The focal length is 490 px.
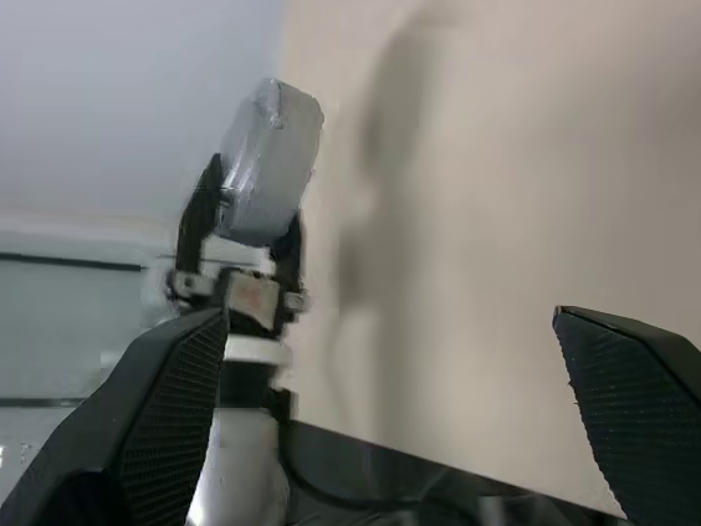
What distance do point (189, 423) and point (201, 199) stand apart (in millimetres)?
177

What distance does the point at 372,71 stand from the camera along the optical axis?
1.196 feet

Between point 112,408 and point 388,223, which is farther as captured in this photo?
point 388,223

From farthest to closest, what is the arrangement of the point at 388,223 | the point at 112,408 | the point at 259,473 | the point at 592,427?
the point at 388,223 → the point at 259,473 → the point at 592,427 → the point at 112,408

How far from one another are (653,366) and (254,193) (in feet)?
0.621

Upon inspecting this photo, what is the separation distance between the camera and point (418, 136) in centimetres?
29.0

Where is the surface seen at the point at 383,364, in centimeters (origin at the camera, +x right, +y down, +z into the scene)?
(2.1, 6.5, 31.2)

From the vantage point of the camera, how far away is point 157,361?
6.9 cm

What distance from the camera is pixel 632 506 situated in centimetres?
7.6

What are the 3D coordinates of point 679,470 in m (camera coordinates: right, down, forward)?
(0.044, 0.028, 0.067)

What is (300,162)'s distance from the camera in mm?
242

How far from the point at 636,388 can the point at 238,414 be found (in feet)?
0.612

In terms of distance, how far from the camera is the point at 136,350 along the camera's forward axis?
73 mm

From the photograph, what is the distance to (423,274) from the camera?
0.273 metres

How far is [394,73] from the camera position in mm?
328

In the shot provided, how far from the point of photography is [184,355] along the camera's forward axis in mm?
76

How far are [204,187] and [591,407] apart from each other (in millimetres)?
201

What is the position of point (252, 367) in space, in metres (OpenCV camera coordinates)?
(-0.046, 0.049, 0.229)

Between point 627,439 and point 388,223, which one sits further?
point 388,223

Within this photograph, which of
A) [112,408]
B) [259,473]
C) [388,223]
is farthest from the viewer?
[388,223]

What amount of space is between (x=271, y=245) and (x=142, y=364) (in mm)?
189

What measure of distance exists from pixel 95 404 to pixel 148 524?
17mm

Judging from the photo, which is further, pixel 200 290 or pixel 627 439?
pixel 200 290
